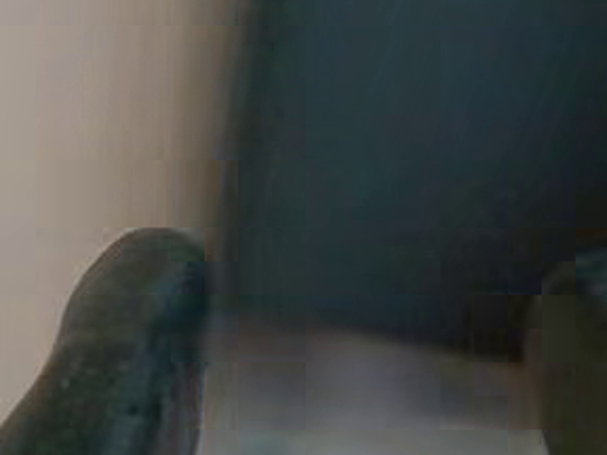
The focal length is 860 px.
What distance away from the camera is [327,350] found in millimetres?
844

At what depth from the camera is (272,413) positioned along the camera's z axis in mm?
791

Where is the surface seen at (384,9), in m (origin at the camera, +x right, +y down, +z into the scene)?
(0.039, -0.106, 0.420)

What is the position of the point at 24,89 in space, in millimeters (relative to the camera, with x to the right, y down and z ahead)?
(-84, -41, 259)

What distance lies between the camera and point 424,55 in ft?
1.43

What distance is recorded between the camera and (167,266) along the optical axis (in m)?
0.09

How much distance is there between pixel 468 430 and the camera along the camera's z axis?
81.6 cm

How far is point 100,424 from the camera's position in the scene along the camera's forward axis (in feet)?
0.21

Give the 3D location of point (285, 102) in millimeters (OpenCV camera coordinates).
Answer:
(-10, -67, 462)

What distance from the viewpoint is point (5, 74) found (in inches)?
10.05

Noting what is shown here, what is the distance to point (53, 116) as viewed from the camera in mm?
265

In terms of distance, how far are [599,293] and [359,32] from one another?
357mm

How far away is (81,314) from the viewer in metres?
0.08
